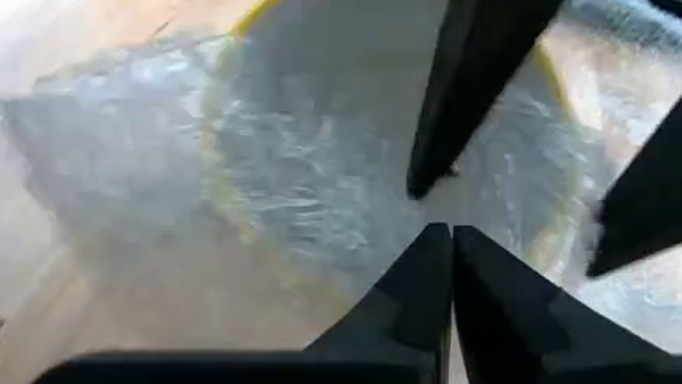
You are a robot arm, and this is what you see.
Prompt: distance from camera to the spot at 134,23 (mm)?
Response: The spot at 134,23 sits about 321 mm away.

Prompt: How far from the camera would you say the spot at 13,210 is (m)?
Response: Roughly 0.227 m from the viewpoint.

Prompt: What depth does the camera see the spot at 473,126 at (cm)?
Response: It's 10.9 cm away.

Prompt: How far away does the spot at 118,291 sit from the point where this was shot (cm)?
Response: Roughly 20.6 cm.

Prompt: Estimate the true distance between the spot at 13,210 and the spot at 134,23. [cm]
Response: The distance is about 14.5 cm.

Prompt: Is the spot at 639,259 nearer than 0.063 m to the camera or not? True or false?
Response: false

